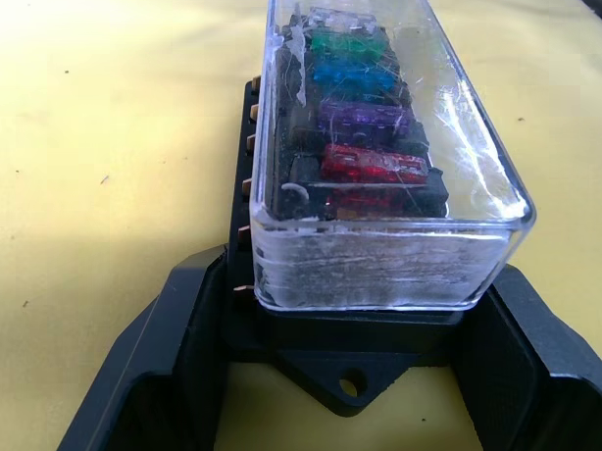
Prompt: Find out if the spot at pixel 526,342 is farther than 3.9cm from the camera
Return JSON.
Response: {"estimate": true}

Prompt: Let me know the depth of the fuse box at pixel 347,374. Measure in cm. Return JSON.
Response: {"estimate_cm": 7.6}

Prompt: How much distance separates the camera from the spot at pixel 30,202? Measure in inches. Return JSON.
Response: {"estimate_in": 4.4}

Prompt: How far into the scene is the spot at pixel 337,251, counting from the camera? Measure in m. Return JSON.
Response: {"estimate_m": 0.061}

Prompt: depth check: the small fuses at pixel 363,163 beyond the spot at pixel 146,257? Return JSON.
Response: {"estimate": false}

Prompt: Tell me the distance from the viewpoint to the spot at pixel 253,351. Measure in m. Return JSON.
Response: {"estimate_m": 0.076}

